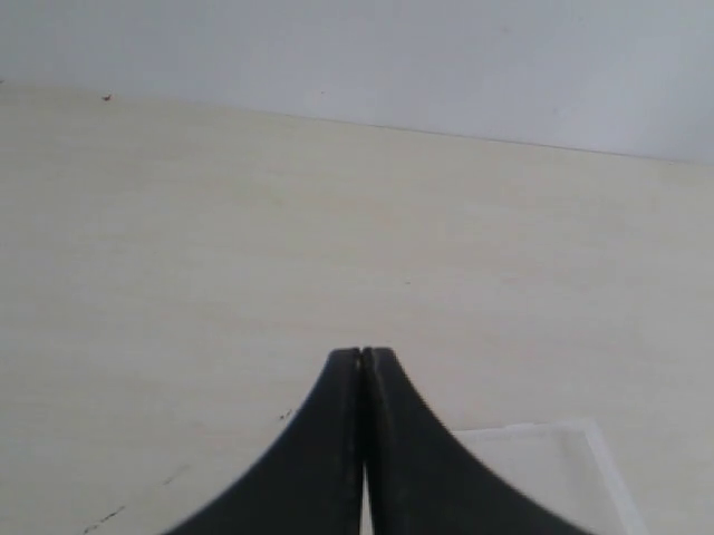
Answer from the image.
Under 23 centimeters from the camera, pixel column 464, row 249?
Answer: No.
